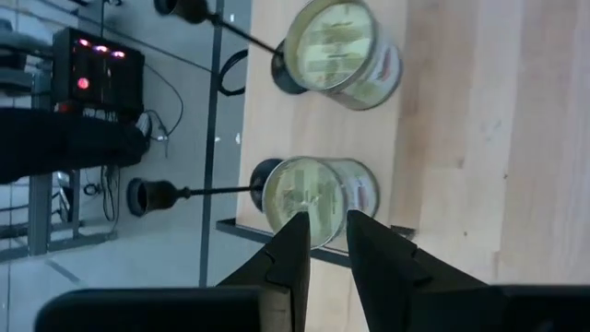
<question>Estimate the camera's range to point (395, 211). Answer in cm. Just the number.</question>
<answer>43.0</answer>
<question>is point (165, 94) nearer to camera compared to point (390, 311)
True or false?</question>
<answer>False</answer>
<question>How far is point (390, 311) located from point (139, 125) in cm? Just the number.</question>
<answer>236.9</answer>
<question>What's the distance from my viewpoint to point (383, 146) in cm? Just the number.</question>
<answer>29.3</answer>
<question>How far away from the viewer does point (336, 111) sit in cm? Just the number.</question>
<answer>32.0</answer>
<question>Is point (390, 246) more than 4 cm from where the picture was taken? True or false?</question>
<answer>True</answer>
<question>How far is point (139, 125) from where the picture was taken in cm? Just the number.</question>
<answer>211.3</answer>
